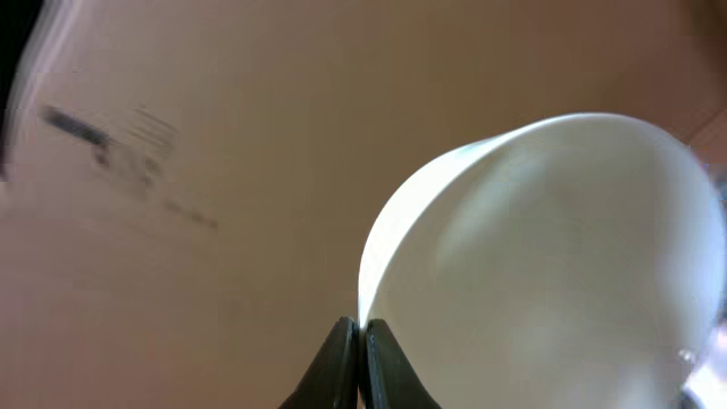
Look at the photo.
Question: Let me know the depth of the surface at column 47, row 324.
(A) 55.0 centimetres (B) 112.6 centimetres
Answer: (A)

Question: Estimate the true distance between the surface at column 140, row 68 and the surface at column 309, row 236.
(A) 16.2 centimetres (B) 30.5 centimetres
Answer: (B)

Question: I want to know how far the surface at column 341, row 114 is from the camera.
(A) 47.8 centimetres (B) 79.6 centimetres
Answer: (A)

